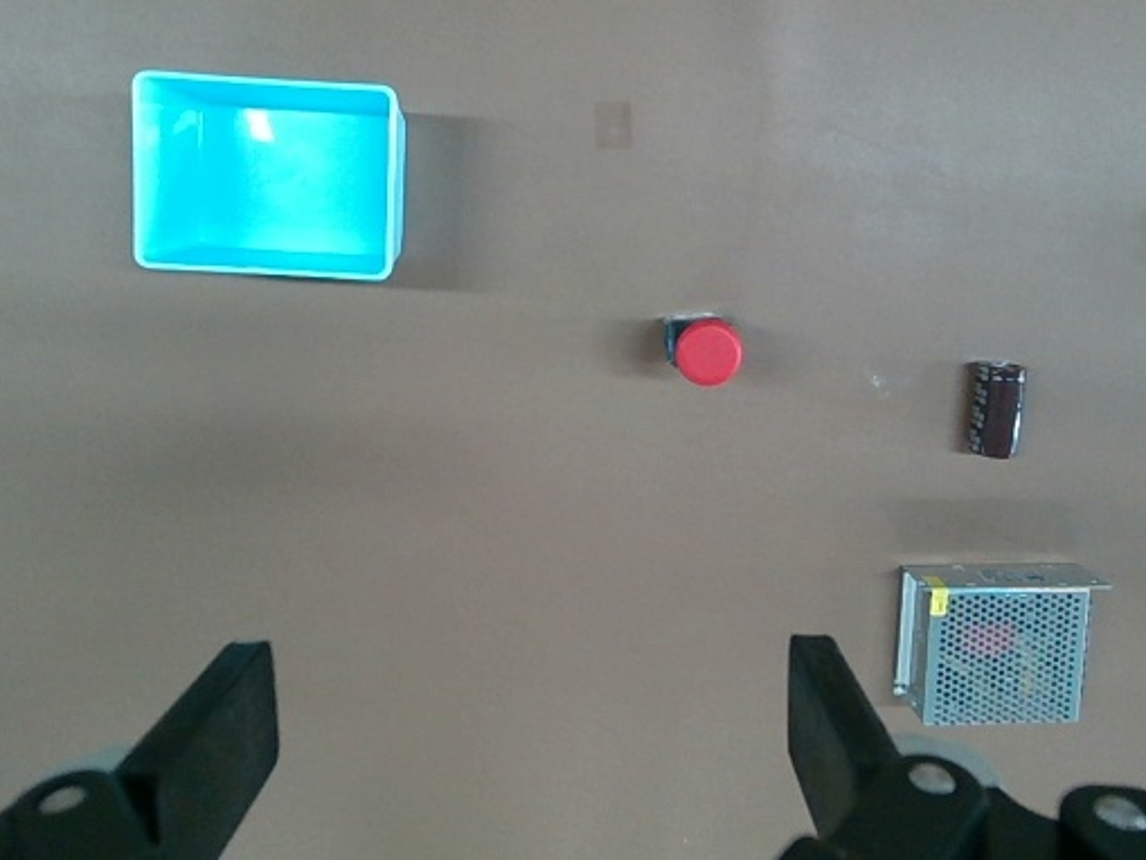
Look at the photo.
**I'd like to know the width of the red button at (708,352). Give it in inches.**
1.5

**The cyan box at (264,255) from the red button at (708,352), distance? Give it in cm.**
27.8

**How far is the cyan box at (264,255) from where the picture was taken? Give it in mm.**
539

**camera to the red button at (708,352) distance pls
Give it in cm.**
50.4

